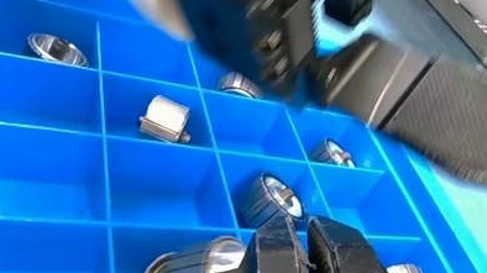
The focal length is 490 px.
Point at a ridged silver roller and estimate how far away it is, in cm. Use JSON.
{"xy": [268, 198], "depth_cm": 24.7}
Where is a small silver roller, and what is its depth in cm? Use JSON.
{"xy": [329, 151], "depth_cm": 29.7}
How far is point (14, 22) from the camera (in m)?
0.264
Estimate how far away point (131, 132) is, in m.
0.271
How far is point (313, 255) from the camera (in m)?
0.085
